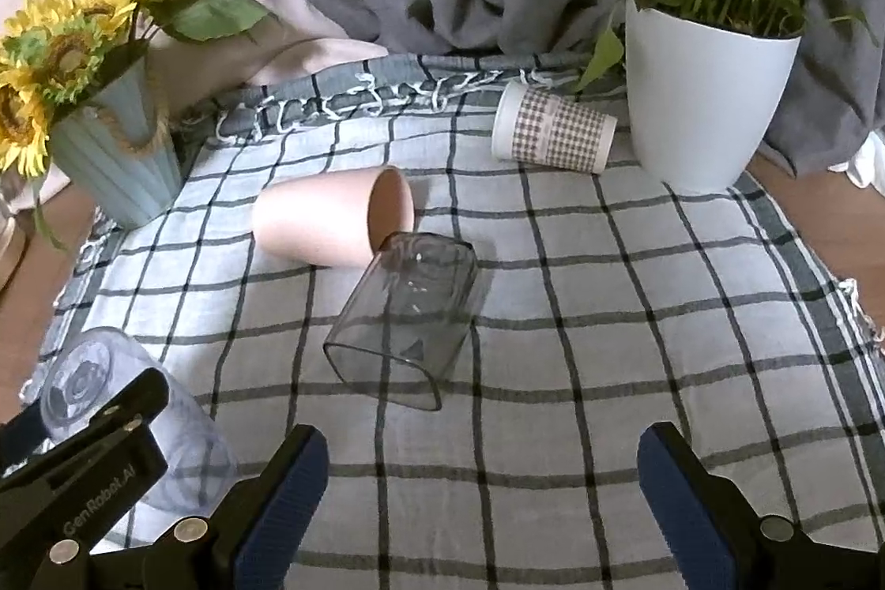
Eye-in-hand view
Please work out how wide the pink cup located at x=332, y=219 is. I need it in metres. about 0.065 m
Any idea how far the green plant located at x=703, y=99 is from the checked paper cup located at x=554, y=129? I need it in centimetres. about 11.9 cm
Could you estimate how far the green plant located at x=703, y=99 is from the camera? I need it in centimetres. about 30.0 cm
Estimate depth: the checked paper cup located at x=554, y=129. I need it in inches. about 14.2 in
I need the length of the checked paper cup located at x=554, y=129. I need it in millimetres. about 93 mm
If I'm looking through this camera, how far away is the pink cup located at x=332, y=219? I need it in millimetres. about 302 mm
